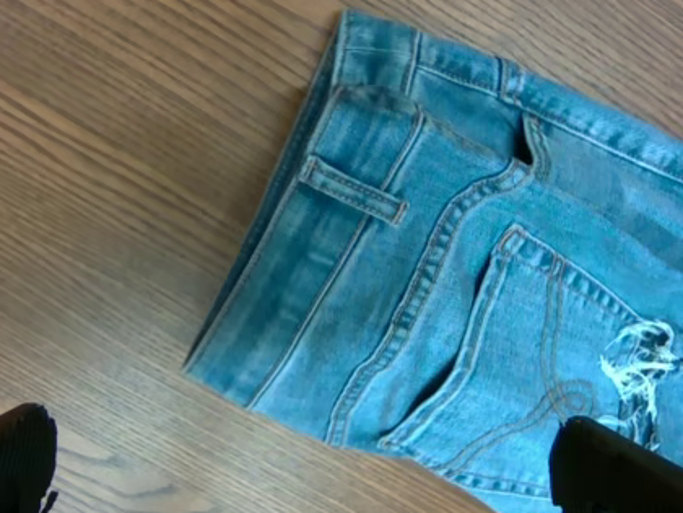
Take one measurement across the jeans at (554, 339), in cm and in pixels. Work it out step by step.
Real size ≈ 23.3 cm
Edges: (483, 499), (649, 126)
Apparent size = √((649 − 483)² + (499 − 126)²) = 408 px
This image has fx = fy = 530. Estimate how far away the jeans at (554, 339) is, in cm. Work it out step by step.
Distance = focal length × real size / apparent size = 530 × 23.3 / 408 = 30.3 cm
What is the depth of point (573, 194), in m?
0.279
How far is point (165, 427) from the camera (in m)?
0.312
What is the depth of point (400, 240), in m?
0.284
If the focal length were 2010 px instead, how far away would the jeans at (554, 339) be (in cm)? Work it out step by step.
Distance = focal length × real size / apparent size = 2010 × 23.3 / 408 = 114.8 cm
